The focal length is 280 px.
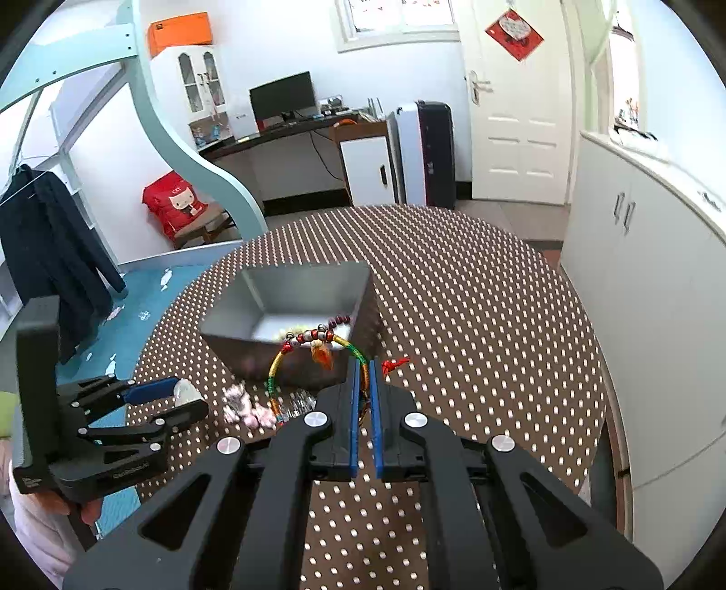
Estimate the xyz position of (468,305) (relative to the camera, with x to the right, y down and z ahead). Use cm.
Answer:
(10.9, 0.9, 27.7)

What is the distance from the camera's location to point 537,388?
19.2 centimetres

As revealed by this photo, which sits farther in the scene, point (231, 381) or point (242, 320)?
point (242, 320)

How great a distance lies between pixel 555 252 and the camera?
1.383 m

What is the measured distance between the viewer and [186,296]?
388 millimetres

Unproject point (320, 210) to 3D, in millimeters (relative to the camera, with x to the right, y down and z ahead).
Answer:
(-367, -738, 2335)

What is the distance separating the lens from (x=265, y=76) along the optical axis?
5.179ft

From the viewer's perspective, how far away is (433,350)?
0.801 feet

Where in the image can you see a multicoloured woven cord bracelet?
(291, 358)

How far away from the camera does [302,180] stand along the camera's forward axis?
224.5 cm

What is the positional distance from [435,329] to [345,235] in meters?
0.230

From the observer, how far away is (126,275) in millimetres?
1155

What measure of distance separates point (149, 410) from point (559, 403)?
0.411 meters

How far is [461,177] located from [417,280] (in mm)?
2003

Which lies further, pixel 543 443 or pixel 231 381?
pixel 231 381

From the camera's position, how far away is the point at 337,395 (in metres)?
0.093

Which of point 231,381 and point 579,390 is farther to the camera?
point 231,381

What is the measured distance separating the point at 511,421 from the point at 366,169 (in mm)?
1558
